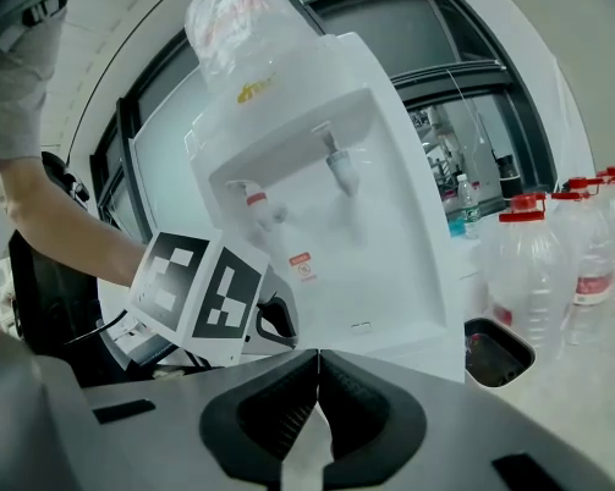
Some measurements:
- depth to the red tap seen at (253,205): 8.7 inches
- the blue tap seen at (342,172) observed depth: 7.2 inches
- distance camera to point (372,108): 6.9 inches
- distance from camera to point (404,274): 9.0 inches
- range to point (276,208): 10.3 inches
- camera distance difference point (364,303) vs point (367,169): 1.7 inches
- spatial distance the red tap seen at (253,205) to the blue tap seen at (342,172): 4.4 inches
